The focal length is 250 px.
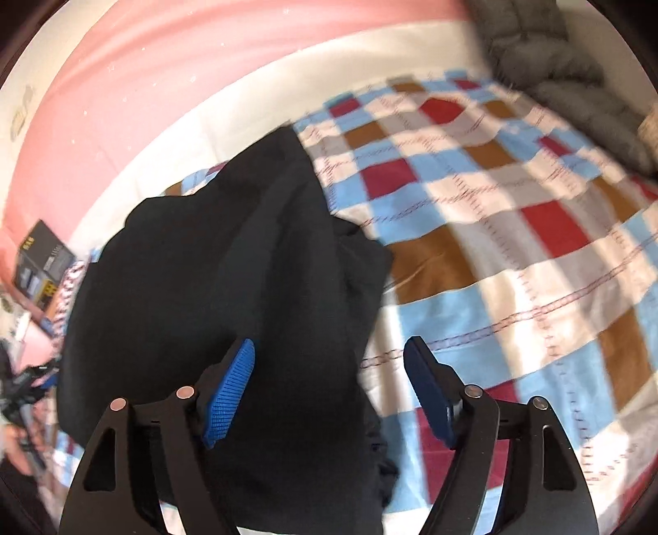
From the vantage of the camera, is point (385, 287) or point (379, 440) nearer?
point (379, 440)

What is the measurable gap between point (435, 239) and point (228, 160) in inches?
21.24

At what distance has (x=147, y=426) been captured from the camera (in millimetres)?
55

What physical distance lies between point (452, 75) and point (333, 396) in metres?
0.690

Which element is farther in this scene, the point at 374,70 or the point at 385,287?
the point at 374,70

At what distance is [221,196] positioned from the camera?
0.712 feet

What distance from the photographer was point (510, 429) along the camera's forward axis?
0.053m

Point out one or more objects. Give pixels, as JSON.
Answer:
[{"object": "dark printed box", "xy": [42, 264]}]

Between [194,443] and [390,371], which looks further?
[390,371]

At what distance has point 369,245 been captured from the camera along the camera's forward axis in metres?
0.210

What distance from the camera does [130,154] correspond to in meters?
0.466

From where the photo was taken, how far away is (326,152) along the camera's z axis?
396mm

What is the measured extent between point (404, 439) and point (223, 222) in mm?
207

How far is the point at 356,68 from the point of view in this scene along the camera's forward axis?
1.375 feet

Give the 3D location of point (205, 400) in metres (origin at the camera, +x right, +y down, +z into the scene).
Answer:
(-0.039, 0.040, 0.067)

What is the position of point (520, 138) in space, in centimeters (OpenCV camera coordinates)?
(28.7, -20.5, 25.0)

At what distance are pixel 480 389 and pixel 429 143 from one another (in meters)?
0.359

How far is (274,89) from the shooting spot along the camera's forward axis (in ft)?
1.440
